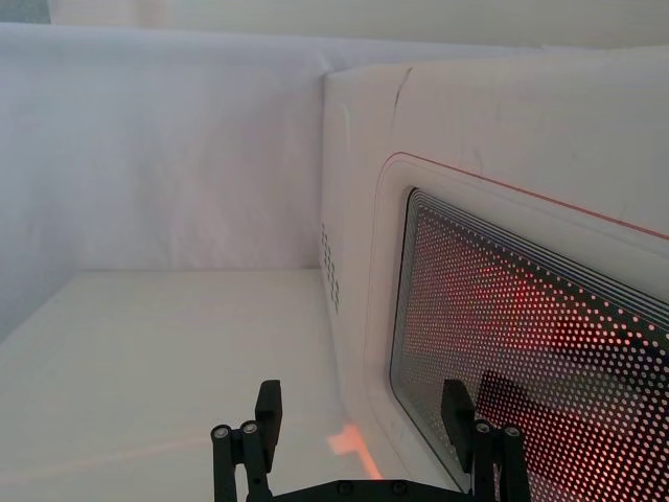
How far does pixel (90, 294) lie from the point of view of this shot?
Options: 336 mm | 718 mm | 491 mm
491 mm
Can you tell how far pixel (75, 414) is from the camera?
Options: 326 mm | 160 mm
326 mm
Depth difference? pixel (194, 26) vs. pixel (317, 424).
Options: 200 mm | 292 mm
200 mm
